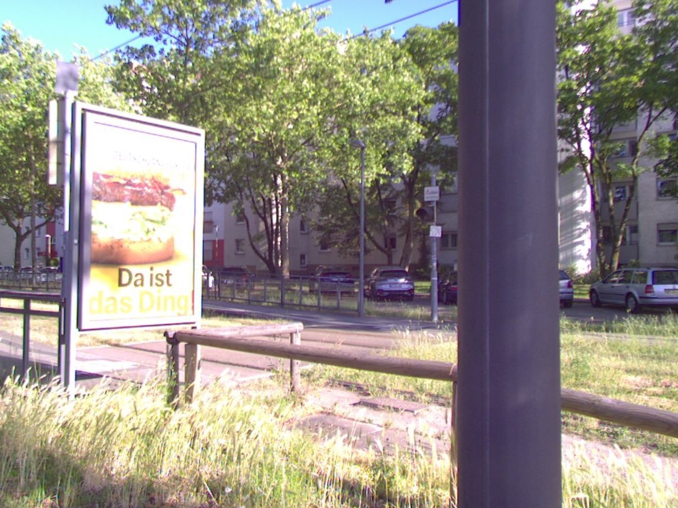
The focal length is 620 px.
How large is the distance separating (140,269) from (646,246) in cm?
4059

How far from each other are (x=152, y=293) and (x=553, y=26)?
455cm

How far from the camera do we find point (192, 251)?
606 centimetres

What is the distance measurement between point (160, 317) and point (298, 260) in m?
47.0

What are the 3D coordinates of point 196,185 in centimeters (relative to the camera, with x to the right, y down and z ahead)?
(-145, -67, 612)

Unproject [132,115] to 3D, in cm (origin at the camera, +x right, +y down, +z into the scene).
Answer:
(-192, -125, 558)

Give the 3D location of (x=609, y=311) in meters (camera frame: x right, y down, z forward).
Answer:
(9.17, 1.90, 22.06)

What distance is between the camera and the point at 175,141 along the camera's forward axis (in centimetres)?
592

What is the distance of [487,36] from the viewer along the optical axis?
2.10m

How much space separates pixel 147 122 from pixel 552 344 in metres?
8.00

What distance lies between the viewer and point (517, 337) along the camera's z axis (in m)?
11.6

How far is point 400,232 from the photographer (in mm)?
43752

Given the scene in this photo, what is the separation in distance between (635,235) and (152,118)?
4051 centimetres

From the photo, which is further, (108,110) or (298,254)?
(298,254)

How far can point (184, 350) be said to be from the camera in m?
9.75

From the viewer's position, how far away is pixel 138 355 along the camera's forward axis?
9288 millimetres

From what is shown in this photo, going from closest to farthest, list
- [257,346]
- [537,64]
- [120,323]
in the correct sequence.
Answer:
[537,64] < [120,323] < [257,346]

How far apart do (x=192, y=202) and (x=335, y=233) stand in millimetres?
39628

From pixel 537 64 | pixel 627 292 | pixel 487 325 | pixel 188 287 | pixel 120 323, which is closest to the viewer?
pixel 537 64

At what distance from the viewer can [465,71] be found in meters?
2.12

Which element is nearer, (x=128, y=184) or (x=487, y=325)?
(x=128, y=184)

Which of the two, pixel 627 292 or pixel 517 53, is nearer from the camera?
pixel 517 53

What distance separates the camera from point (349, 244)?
1797 inches
